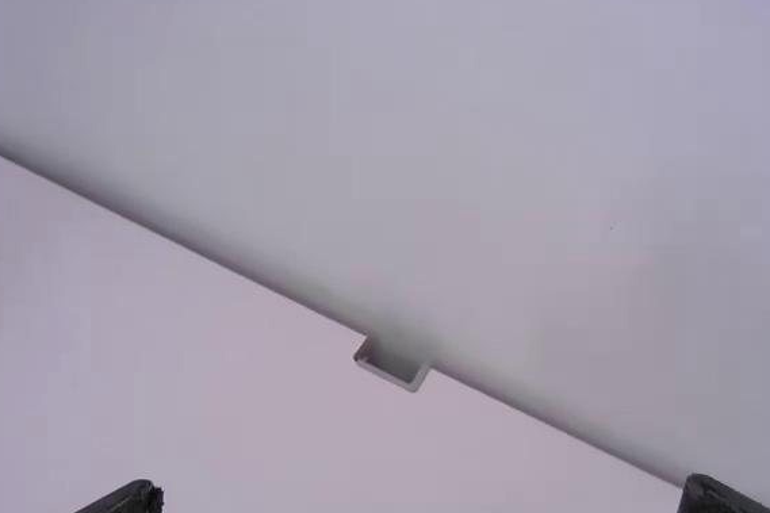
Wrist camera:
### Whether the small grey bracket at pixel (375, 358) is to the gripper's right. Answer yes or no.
No

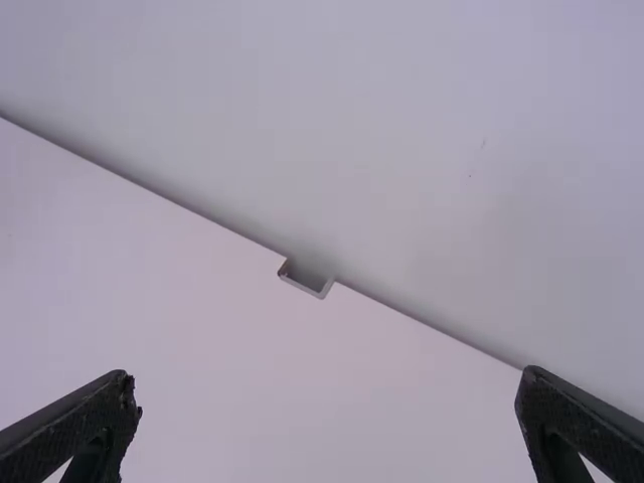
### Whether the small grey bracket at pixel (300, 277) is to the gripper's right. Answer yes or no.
No

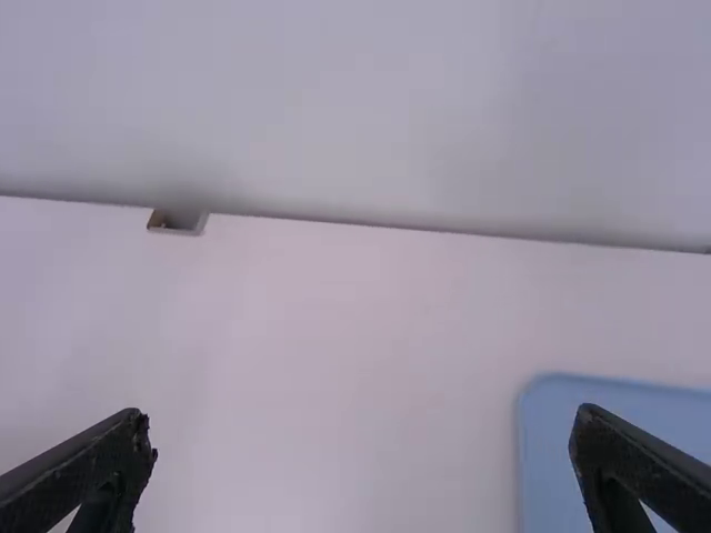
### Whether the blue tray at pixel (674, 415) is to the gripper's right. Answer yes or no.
Yes

